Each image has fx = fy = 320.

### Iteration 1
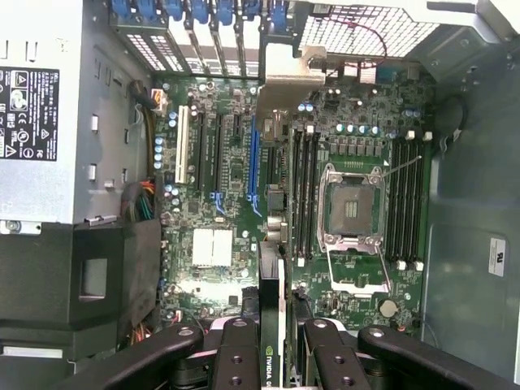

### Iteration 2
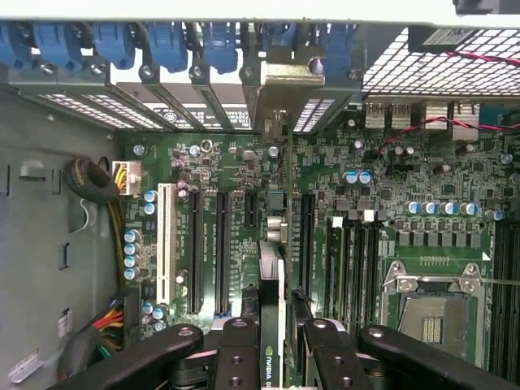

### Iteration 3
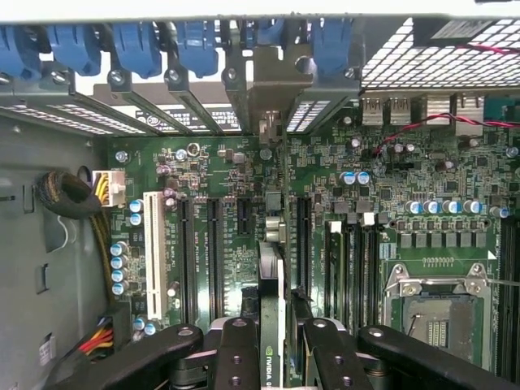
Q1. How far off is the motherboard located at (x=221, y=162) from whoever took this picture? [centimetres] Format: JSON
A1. {"result_cm": 22.2}

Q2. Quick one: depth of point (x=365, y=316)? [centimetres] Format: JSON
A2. {"result_cm": 22.6}

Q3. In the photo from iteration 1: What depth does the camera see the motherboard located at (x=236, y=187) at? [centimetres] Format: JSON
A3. {"result_cm": 37.0}

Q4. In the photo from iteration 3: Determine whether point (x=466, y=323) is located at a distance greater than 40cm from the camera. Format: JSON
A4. {"result": false}

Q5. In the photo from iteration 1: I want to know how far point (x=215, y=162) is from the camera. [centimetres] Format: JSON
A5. {"result_cm": 36.1}

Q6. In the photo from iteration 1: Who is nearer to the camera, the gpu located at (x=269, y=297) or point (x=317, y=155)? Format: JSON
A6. {"result": "gpu located at (x=269, y=297)"}

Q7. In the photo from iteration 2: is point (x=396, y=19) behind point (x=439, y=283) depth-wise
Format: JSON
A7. {"result": false}

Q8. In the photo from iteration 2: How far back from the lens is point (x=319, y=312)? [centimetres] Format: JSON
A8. {"result_cm": 23.6}

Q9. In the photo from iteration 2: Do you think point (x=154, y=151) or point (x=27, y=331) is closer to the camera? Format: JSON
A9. {"result": "point (x=27, y=331)"}

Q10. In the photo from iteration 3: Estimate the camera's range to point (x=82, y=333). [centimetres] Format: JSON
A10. {"result_cm": 20.0}

